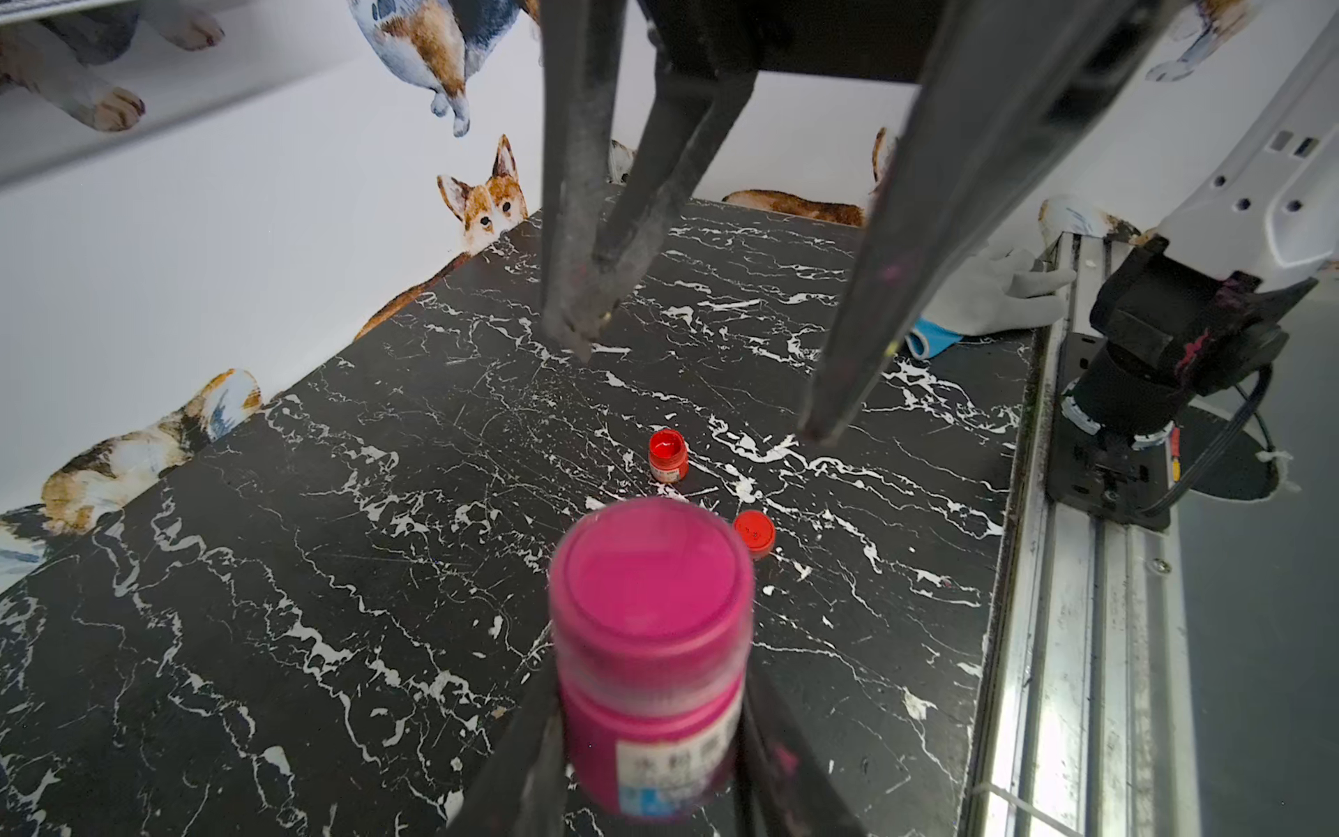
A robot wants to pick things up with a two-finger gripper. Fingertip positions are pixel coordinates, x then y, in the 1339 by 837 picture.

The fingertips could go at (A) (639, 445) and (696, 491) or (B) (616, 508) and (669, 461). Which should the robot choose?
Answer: A

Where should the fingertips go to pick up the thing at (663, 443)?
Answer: [[640, 468], [699, 460]]

